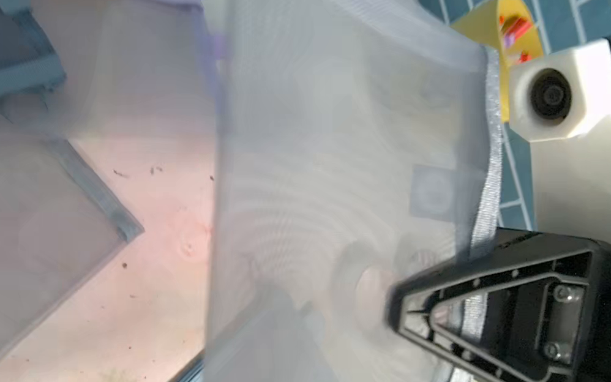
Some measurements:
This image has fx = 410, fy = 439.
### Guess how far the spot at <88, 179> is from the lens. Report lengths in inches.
roughly 10.6 in

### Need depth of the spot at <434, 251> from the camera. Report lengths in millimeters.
roughly 159 mm

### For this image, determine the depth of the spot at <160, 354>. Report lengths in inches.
roughly 10.9 in

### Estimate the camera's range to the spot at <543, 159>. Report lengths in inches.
roughly 6.2 in

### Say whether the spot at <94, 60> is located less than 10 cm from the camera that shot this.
no

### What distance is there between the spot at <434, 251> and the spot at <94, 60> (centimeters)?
roughly 25.4 cm

